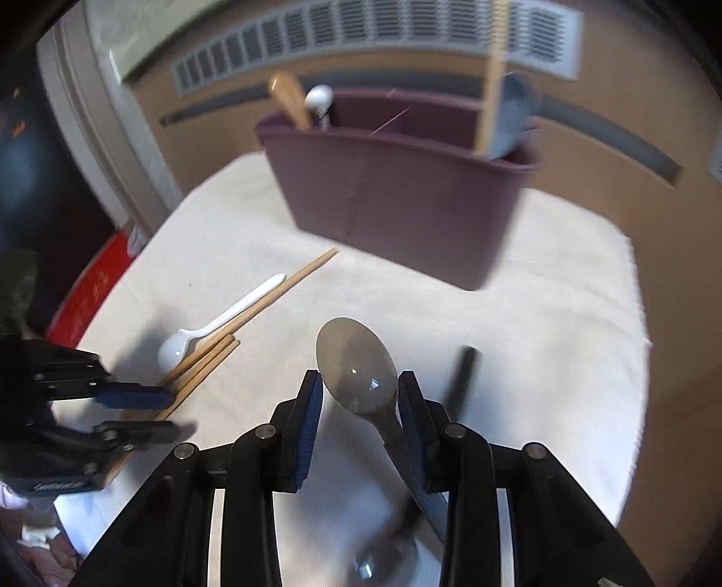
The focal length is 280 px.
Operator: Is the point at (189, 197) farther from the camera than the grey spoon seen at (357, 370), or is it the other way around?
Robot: the point at (189, 197)
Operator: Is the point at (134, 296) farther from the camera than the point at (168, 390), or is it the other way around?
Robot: the point at (134, 296)
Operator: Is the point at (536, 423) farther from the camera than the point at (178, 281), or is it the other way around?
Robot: the point at (178, 281)
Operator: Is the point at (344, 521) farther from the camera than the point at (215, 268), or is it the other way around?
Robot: the point at (215, 268)
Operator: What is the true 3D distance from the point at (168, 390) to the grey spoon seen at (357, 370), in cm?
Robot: 14.4 centimetres
